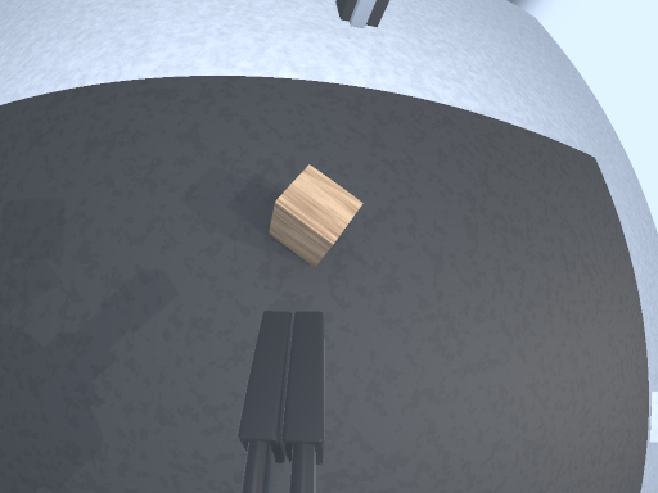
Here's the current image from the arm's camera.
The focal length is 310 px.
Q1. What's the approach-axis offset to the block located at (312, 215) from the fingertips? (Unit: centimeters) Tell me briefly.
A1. Close to 9.8 centimetres.

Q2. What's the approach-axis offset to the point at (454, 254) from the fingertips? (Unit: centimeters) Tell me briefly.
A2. Close to 15.4 centimetres.

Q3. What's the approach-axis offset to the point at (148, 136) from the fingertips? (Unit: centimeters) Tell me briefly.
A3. Close to 17.7 centimetres.

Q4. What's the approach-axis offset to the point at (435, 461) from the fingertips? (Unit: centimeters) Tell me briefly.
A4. Close to 1.1 centimetres.

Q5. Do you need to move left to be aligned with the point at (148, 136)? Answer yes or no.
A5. Yes

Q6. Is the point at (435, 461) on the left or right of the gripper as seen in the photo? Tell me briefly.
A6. Right, no doubt.

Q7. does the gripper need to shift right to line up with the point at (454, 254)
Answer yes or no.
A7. Yes

